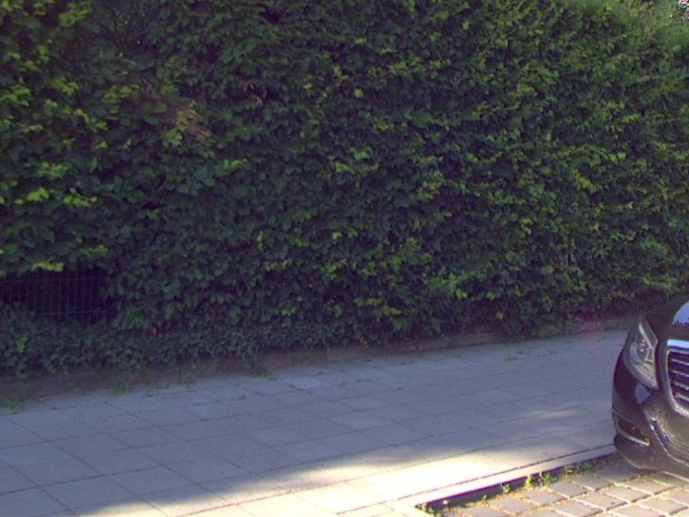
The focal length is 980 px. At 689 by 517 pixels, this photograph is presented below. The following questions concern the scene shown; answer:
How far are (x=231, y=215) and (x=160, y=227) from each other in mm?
593

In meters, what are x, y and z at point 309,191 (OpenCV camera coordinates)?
(-0.24, -0.44, 6.69)

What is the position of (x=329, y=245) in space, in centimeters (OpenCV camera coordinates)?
(-10, -9, 685)

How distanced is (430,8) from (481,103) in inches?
33.0

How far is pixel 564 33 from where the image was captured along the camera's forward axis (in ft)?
26.4

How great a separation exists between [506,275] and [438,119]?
1.58m

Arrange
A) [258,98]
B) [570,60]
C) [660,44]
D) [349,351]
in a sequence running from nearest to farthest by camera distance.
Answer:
[258,98] < [349,351] < [570,60] < [660,44]

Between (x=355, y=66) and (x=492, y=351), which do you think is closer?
(x=355, y=66)

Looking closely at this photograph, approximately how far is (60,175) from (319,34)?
197 centimetres

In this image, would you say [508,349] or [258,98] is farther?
[508,349]

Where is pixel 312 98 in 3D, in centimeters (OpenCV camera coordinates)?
(-21, -103, 654)

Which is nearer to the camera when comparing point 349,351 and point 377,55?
point 377,55

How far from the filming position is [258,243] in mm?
6540

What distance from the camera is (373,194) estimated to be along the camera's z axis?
700cm

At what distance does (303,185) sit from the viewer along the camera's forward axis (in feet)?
21.9

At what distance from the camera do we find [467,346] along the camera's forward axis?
7925 mm

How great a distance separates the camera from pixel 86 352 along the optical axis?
593 cm

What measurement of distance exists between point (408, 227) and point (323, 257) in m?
0.79

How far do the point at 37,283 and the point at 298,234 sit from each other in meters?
1.69

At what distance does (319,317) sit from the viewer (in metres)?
7.06

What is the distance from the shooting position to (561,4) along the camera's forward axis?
25.8 ft

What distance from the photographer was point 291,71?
252 inches

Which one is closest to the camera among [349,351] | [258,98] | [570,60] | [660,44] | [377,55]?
[258,98]
